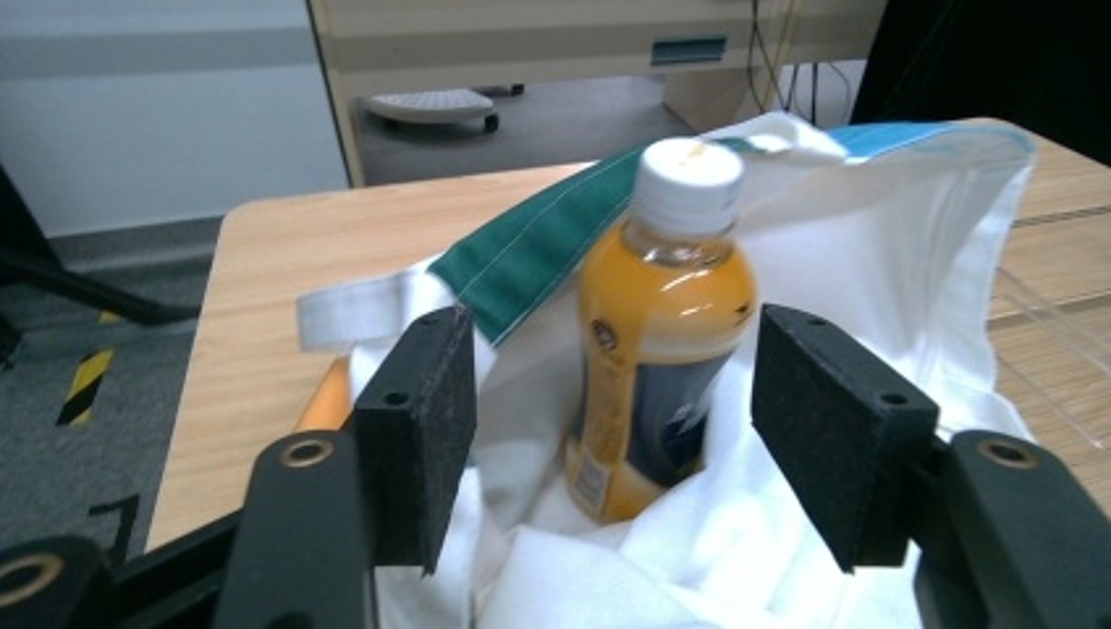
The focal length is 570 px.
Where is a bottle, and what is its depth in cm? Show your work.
Location: (664, 279)
Edge pixels: (581, 324), (741, 337)
Size in pixels = √((741 - 581)² + (337 - 324)²) = 161 px
True size ≈ 5.1 cm
Depth = focal length · true size / size in pixels = 570 · 5.1 / 161 = 18.1 cm
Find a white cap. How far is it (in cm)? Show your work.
Location: (687, 176)
Edge pixels: (637, 179), (738, 196)
Size in pixels = √((738 - 637)² + (196 - 179)²) = 102 px
True size ≈ 2.9 cm
Depth = focal length · true size / size in pixels = 570 · 2.9 / 102 = 16.2 cm
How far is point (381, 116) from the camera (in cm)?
198.7
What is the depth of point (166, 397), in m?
1.06
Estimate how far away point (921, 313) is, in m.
0.28
